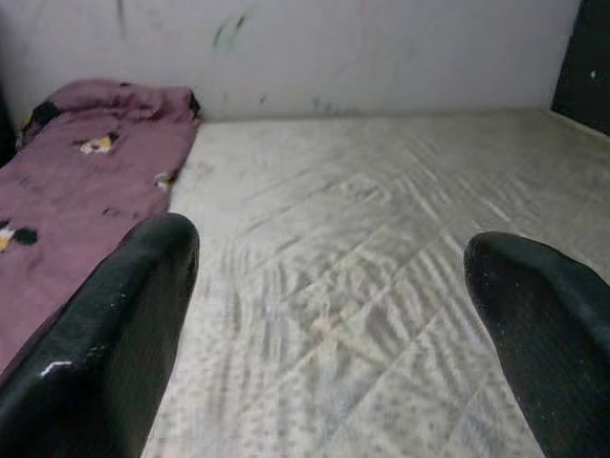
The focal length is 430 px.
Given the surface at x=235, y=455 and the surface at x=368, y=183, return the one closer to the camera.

surface at x=235, y=455

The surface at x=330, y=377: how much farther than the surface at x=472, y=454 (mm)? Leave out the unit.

86

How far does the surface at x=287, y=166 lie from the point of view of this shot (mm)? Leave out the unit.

1085

